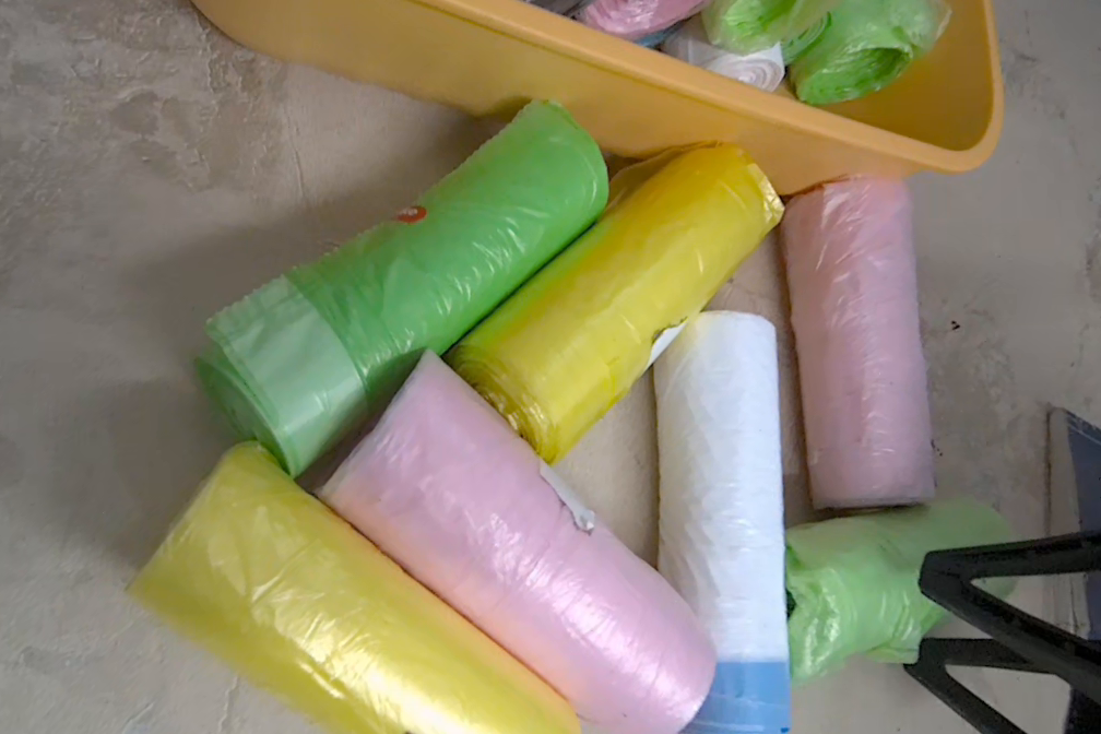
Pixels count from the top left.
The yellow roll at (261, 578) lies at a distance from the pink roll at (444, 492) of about 5 cm.
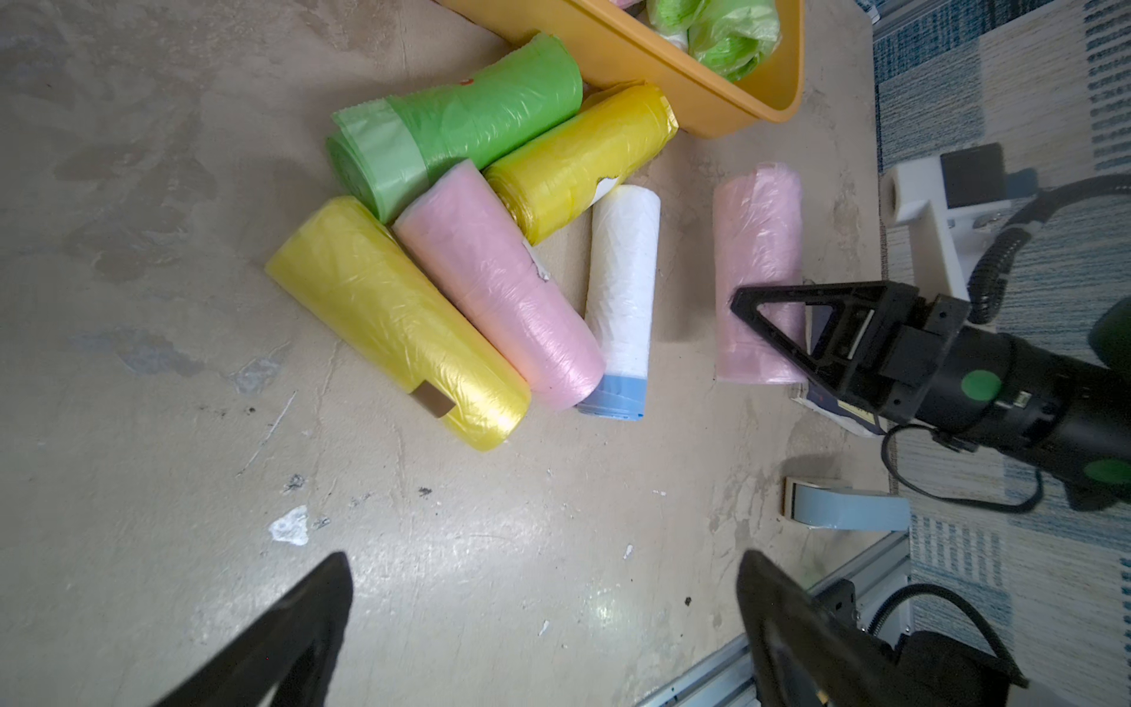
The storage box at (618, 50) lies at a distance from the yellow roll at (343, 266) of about 19 cm.
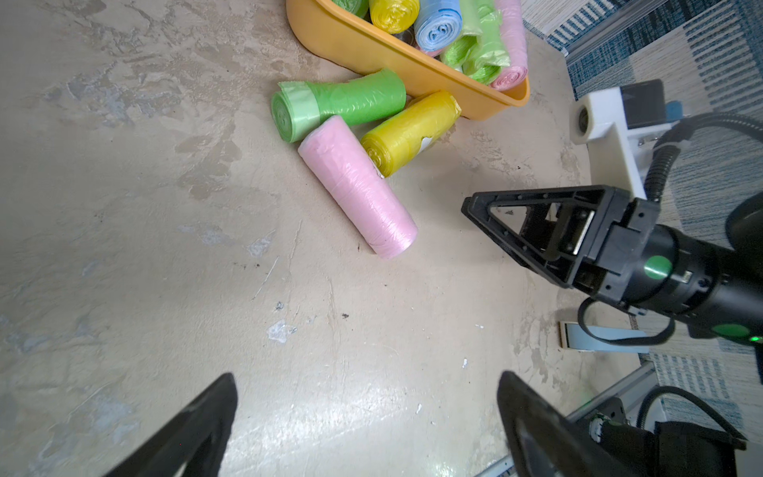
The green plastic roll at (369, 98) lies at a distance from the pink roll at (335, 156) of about 8 cm.
